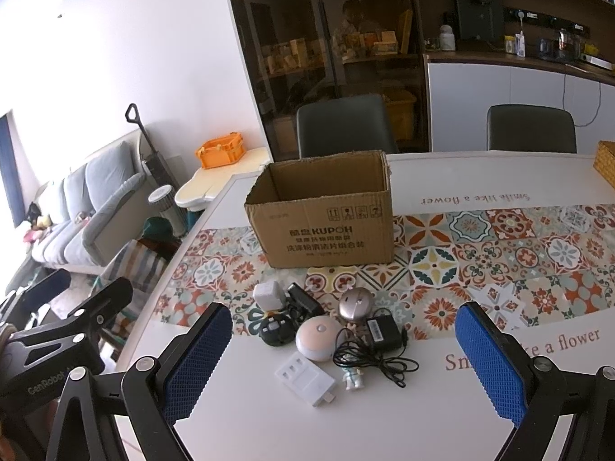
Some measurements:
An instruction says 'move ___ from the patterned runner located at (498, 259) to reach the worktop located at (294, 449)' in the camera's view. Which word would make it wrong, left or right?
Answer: Right
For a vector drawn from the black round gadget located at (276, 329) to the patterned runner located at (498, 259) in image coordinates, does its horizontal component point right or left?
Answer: Right
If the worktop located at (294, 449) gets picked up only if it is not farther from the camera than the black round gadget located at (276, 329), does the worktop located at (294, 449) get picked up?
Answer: Yes
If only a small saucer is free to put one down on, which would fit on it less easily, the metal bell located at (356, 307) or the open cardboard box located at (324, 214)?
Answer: The open cardboard box
